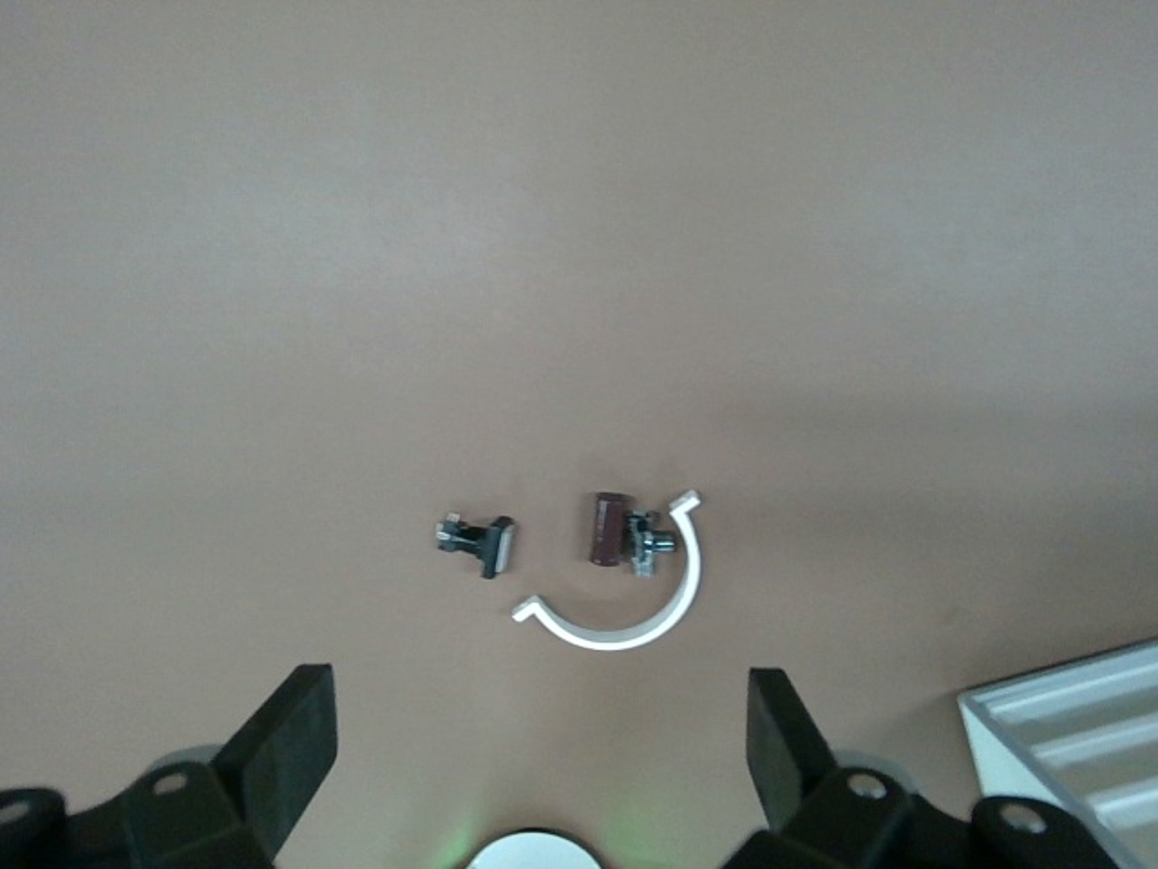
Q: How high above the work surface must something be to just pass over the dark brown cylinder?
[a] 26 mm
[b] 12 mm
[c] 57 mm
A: [a]
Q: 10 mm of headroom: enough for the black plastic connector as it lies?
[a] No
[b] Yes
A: [a]
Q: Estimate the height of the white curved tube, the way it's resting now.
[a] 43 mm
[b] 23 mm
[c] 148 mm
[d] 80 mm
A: [b]
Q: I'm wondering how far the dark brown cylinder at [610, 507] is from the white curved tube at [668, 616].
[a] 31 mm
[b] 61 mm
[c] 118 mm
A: [c]
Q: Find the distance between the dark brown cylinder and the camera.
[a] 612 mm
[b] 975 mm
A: [a]
